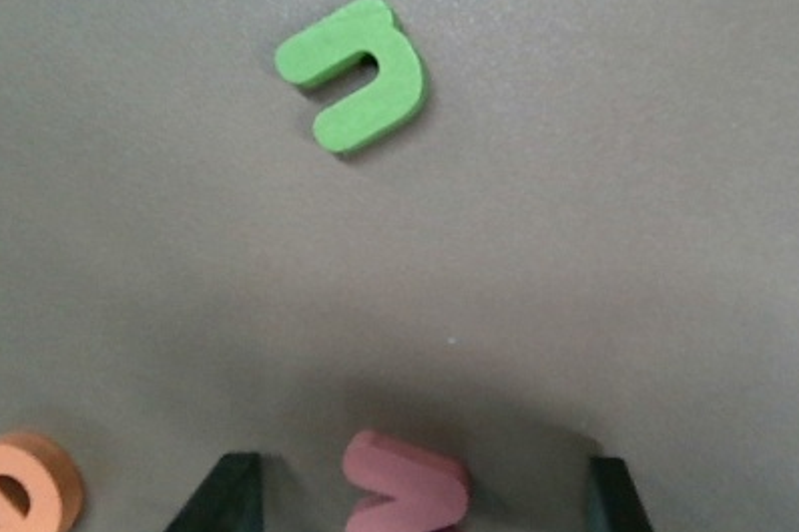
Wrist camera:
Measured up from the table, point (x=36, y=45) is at 0.0 centimeters.
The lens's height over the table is 15.3 centimeters.
